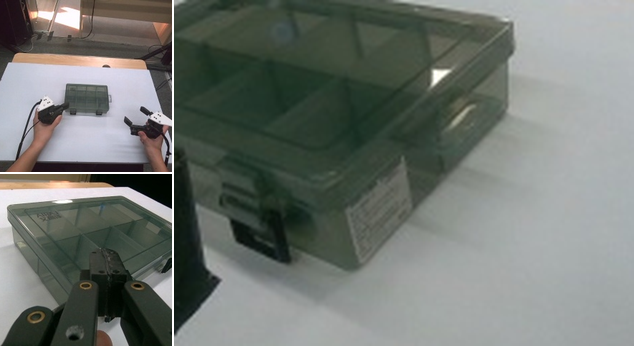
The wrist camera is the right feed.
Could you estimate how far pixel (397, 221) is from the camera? 23.3 cm
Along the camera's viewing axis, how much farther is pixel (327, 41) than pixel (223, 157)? 7.3 cm
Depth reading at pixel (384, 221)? 22.4 cm
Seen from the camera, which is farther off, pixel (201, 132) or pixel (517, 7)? pixel (517, 7)
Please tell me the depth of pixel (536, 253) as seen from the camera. 21.4 cm
